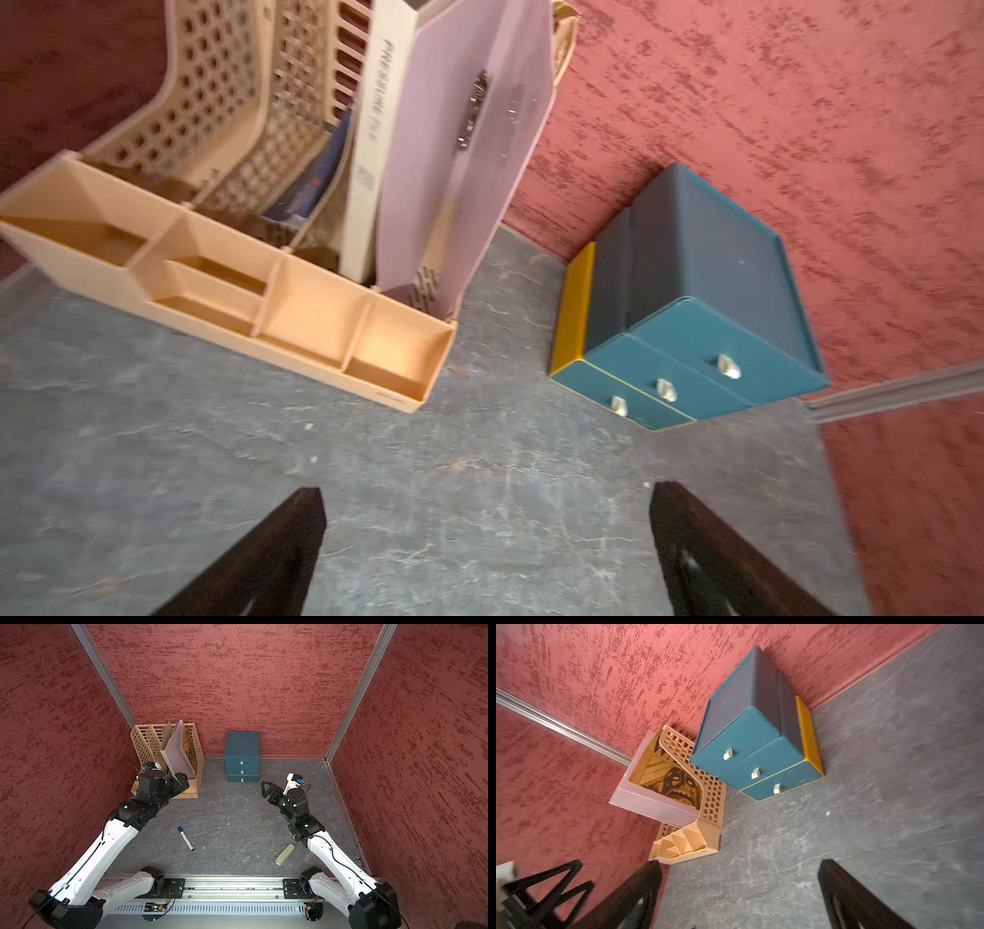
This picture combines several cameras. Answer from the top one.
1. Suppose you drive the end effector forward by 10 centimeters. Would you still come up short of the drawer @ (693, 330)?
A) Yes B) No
A) Yes
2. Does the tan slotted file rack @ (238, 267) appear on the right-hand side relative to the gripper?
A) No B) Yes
A) No
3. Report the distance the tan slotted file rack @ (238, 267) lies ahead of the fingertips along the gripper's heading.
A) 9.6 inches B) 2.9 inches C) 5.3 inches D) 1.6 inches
A) 9.6 inches
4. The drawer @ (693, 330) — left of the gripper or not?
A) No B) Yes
A) No
